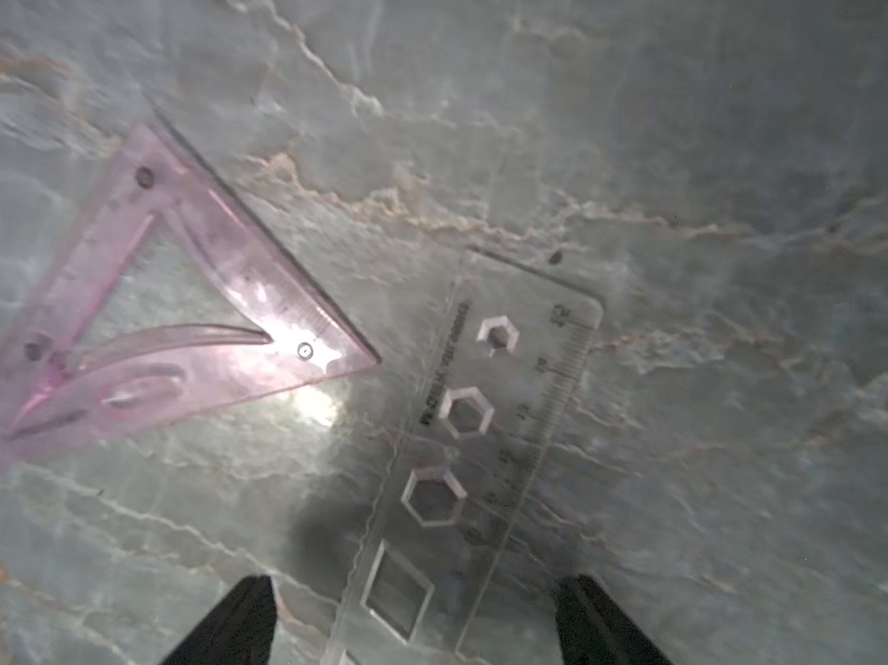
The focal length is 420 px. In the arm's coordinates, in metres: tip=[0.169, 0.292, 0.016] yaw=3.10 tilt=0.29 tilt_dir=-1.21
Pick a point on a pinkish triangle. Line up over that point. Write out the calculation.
Pinkish triangle: at (171, 325)
Where the gripper would land: (418, 574)
Offset right in the picture ≈ -0.059 m
Offset up in the picture ≈ 0.057 m
Picture right, in the arm's axes = (cos(yaw), sin(yaw)) = (cos(3.10), sin(3.10)) = (-0.999, 0.042)
Picture up, in the arm's axes = (-sin(yaw), cos(yaw)) = (-0.042, -0.999)
Move = offset right · picture right + offset up · picture up = -0.059 · (-0.999, 0.042) + 0.057 · (-0.042, -0.999) = (0.057, -0.059) m
Goal = tip + move = (0.169, 0.292) + (0.057, -0.059) = (0.226, 0.233) m
Distance to move = √(0.057² + (-0.059)²) = 0.082 m
Lined up before the move (within 0.02 m)? 0.082 ≥ 0.02, so no
